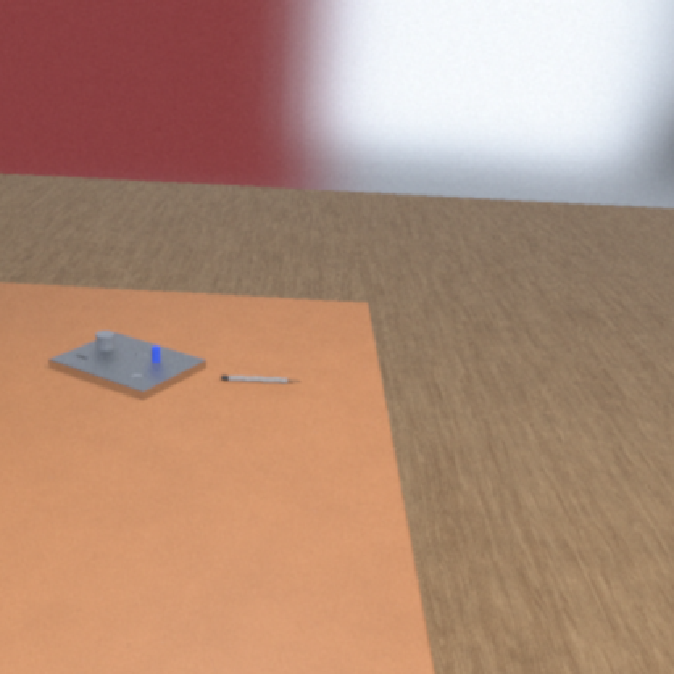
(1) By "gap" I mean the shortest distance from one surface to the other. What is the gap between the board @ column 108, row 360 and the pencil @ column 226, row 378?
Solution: 3.8cm.
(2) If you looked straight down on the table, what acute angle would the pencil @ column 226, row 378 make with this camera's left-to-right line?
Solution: 3 deg.
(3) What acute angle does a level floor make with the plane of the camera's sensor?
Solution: 69 deg.
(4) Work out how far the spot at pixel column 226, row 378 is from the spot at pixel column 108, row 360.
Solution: 16.4cm.
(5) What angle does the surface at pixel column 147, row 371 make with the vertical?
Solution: 88 deg.
